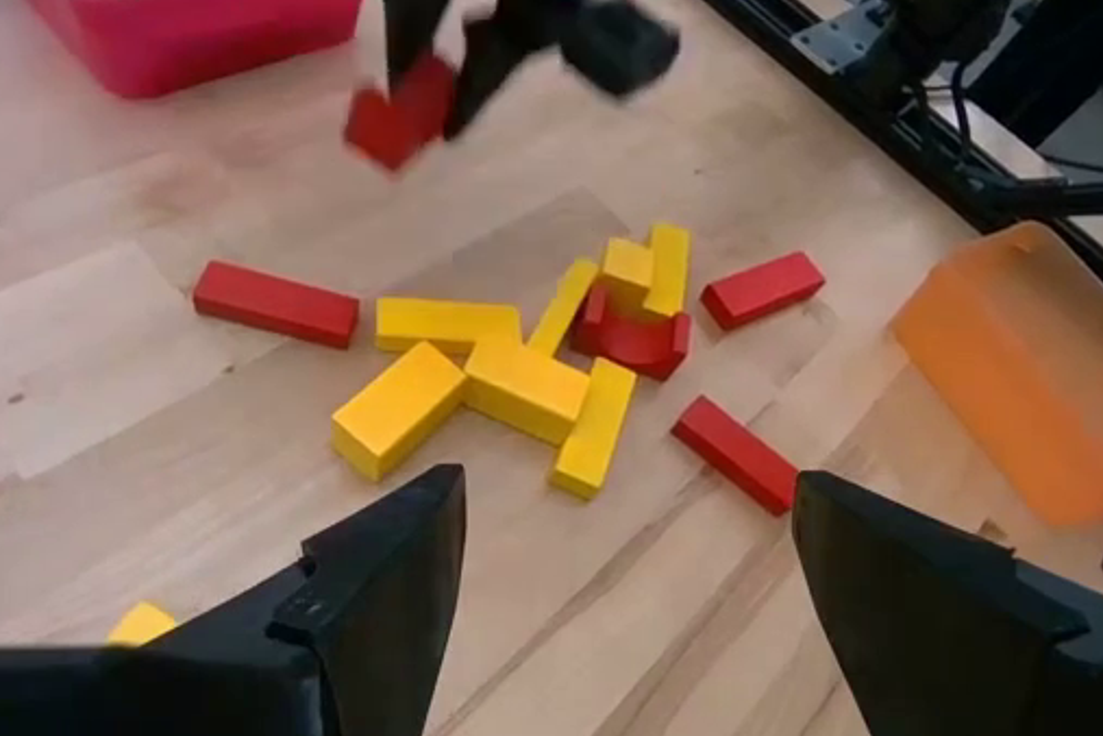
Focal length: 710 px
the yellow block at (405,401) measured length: 6.6 cm
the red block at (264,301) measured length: 7.7 cm
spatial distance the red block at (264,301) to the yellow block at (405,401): 9.1 cm
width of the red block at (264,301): 2.6 cm
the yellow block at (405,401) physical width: 3.4 cm
